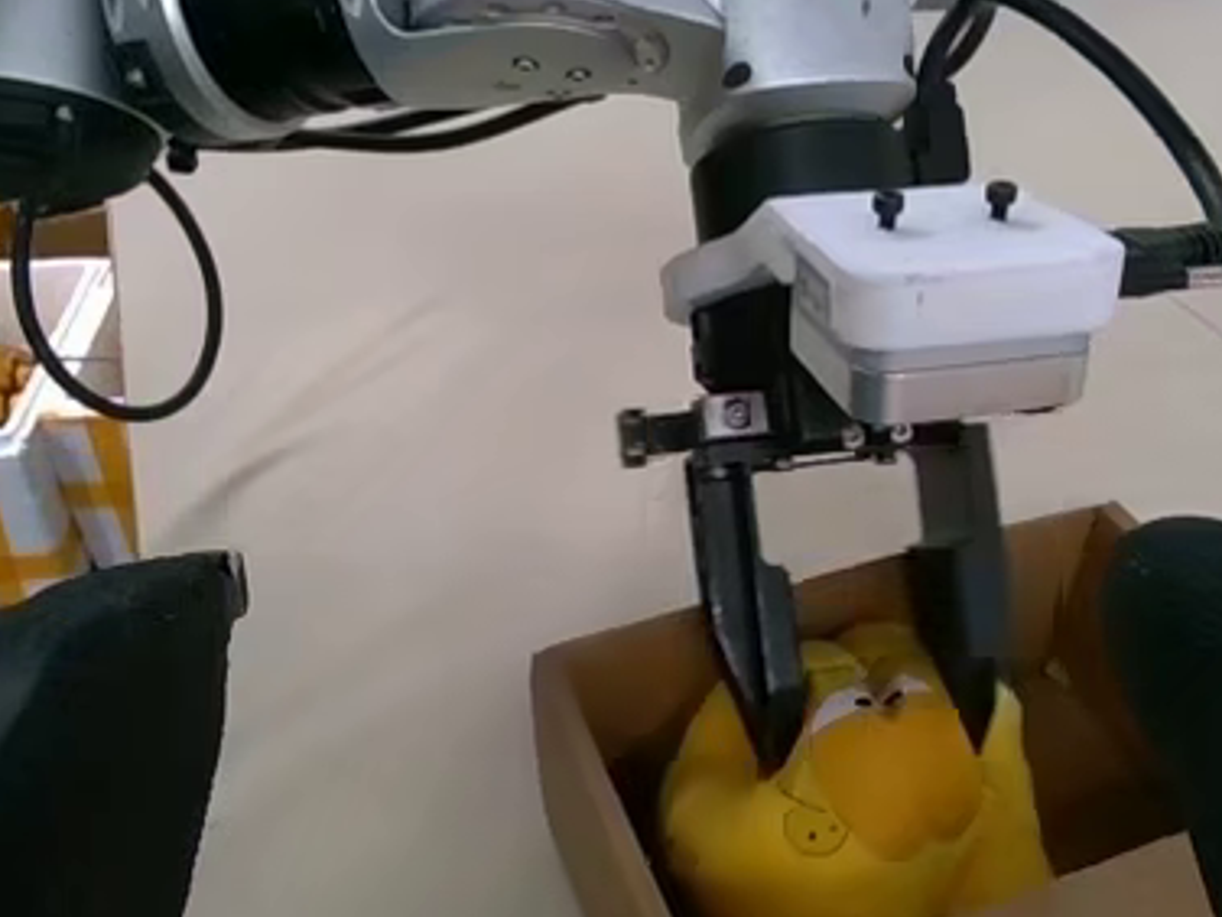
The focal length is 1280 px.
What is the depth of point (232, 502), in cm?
43.3
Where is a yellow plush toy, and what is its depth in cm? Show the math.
Location: (888, 827)
Edges: (667, 859), (1021, 729)
Size in the image = √((1021 − 667)² + (859 − 729)²) = 377 px
Physical size ≈ 7.9 cm
Distance from the camera = focal length × physical size / size in the image = 1280 × 7.9 / 377 = 26.8 cm
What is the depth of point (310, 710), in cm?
35.3
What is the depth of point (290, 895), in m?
0.31
